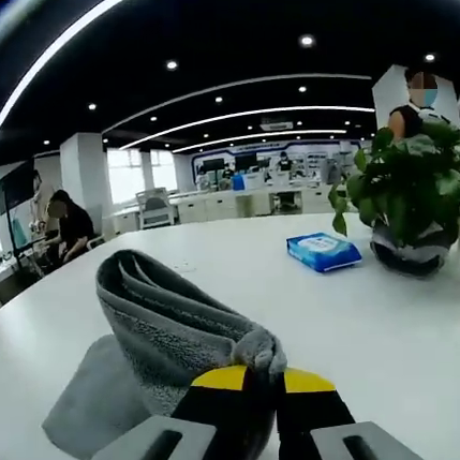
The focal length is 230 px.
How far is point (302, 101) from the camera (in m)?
3.910
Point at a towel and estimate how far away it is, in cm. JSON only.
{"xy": [159, 329], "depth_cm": 13.1}
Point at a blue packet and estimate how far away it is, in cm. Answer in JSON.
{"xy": [322, 250], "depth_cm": 45.6}
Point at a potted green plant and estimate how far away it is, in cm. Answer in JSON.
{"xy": [416, 195], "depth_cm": 28.8}
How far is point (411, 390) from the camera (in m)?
0.161
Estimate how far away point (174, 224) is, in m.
2.720
